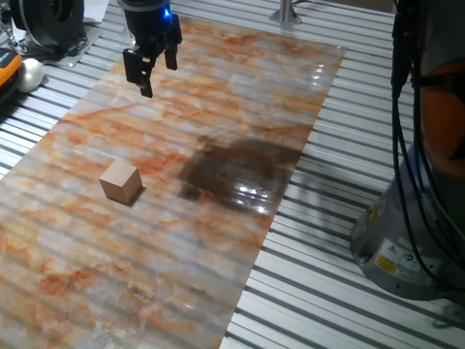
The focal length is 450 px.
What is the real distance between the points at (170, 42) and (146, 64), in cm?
6.6
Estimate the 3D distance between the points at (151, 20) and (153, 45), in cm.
5.4
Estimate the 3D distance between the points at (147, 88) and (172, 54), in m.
0.09
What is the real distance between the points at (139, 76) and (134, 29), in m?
0.07
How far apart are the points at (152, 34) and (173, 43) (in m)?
0.09
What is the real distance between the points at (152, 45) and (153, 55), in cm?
1.8
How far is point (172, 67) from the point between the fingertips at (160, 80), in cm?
4.3
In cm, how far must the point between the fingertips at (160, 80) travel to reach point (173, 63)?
4.5
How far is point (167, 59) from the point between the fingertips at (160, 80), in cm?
4.7
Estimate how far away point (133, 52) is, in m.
0.72
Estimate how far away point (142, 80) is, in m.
0.76
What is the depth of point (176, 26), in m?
0.80
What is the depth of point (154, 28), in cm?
71.7
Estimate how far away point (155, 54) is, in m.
0.76
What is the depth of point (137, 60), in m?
0.72
